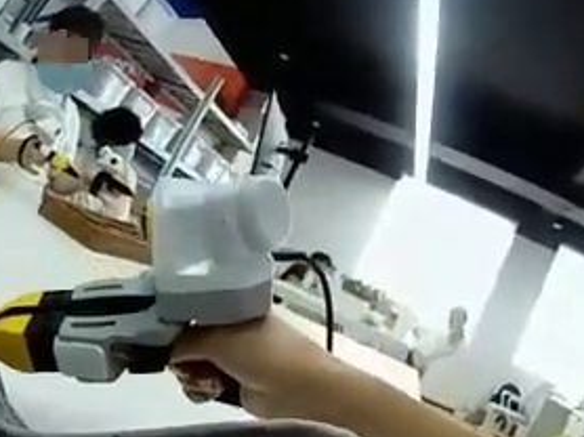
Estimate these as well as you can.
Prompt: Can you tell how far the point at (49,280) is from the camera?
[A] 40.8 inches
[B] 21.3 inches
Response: B

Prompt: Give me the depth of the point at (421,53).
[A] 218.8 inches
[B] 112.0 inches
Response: B

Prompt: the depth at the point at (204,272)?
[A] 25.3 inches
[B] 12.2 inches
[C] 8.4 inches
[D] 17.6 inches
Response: C

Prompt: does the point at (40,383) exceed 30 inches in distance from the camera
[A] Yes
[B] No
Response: B

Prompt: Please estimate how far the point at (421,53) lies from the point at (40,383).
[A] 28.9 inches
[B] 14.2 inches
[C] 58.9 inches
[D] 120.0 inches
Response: D

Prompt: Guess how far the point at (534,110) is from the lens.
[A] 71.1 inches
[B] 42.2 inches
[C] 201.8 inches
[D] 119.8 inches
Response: D

